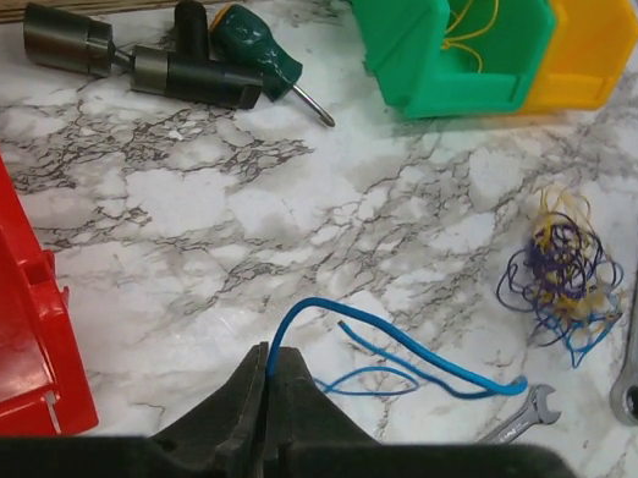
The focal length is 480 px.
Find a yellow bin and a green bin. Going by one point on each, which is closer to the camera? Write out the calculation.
Yellow bin: pixel (595, 37), depth: about 42.5 cm
Green bin: pixel (428, 80), depth: about 32.0 cm
Depths: 32.0 < 42.5
Answer: green bin
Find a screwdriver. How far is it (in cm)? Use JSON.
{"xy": [240, 36], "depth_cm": 28.5}
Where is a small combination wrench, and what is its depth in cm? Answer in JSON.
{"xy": [628, 397], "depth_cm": 39.5}
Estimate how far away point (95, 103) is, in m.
0.27
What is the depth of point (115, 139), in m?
0.27
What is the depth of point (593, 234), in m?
0.43
